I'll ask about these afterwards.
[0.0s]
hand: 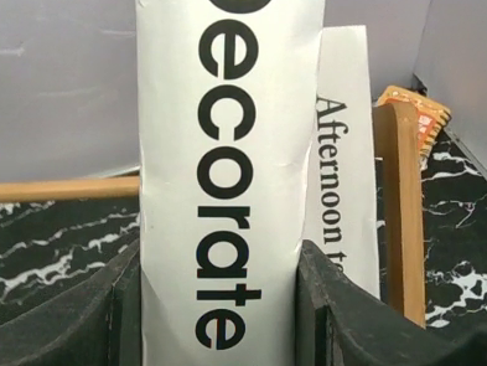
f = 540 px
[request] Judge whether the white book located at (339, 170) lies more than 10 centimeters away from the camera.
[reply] Yes.
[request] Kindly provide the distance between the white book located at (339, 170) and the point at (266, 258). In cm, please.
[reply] 13.1
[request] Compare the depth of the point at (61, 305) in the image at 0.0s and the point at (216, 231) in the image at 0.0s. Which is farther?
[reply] point at (216, 231) in the image at 0.0s
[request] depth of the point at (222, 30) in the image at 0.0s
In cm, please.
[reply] 10.3
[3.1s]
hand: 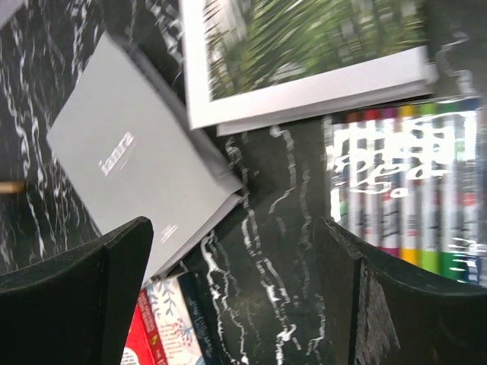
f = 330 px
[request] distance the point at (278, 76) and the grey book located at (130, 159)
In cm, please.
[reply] 18.0
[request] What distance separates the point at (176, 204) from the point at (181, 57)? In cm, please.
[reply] 15.3
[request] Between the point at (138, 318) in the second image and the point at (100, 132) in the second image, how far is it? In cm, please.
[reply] 20.1
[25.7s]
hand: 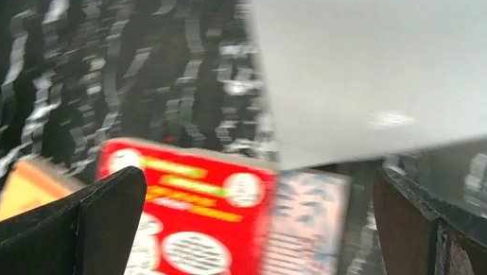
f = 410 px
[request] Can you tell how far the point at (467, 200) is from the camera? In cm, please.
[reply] 26.5
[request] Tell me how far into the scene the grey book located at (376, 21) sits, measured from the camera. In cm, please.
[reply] 24.8
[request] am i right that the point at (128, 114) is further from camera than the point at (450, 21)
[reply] Yes.
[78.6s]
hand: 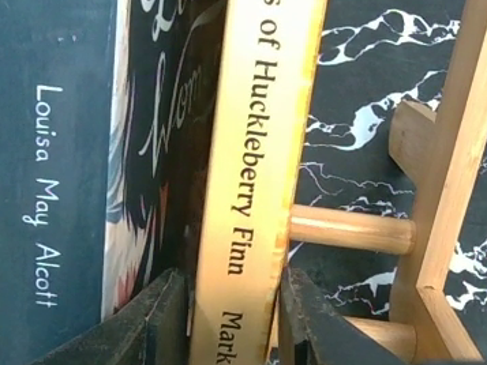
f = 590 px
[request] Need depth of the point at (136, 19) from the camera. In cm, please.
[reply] 9.8
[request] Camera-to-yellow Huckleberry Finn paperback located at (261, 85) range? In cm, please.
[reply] 11.4
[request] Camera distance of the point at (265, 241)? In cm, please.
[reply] 12.3
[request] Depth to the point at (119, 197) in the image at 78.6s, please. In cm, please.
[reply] 10.7
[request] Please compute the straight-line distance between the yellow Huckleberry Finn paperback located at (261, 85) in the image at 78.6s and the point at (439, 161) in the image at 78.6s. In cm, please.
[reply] 13.1
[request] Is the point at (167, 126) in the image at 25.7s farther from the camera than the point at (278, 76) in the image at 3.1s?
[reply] Yes.
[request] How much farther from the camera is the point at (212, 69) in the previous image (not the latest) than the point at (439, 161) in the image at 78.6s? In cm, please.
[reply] 10.5
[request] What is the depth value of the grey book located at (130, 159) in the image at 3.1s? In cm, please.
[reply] 33.5
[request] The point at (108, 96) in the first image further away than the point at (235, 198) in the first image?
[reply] Yes.
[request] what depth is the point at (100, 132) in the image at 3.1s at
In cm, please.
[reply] 35.4
